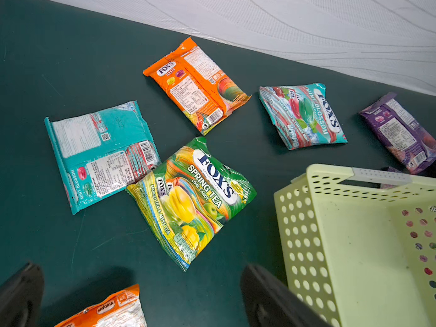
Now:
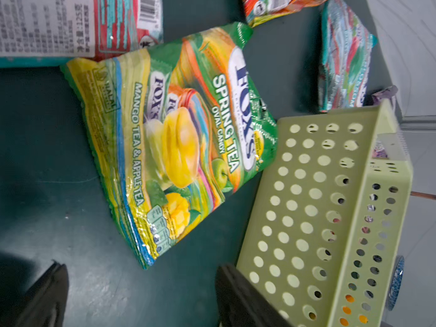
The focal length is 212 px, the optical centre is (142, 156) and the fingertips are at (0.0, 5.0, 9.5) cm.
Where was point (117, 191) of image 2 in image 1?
[157, 230]
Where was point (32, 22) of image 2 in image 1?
[114, 180]
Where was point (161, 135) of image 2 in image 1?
[169, 200]
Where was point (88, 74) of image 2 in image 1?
[133, 188]
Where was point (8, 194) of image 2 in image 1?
[118, 241]
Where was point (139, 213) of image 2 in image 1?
[169, 238]
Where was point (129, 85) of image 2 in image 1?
[148, 186]
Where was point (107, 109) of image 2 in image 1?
[143, 198]
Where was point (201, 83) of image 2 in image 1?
[181, 172]
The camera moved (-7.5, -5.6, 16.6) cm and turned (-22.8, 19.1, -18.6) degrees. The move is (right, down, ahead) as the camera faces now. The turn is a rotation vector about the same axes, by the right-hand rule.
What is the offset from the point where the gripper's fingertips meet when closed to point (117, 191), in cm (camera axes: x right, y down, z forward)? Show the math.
Match in image 1: (157, 230)
Lens distortion: small, but non-square pixels can throw off triangulation
Estimated depth ≈ 12.5 cm
Right of the camera ≈ -1.5 cm
Down from the camera ≈ 1.9 cm
Offset = (right, down, depth) − fingertips = (-1.5, 1.9, 12.5) − (0.0, 5.0, 9.5) = (-1.5, -3.1, 3.0) cm
Is that point where the fingertips would close? no
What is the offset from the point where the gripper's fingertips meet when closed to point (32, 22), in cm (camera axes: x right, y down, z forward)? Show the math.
Match in image 1: (114, 180)
Lens distortion: small, but non-square pixels can throw off triangulation
Estimated depth ≈ 9.1 cm
Right of the camera ≈ -4.7 cm
Down from the camera ≈ -5.4 cm
Offset = (right, down, depth) − fingertips = (-4.7, -5.4, 9.1) − (0.0, 5.0, 9.5) = (-4.7, -10.4, -0.4) cm
Is that point where the fingertips would close? no
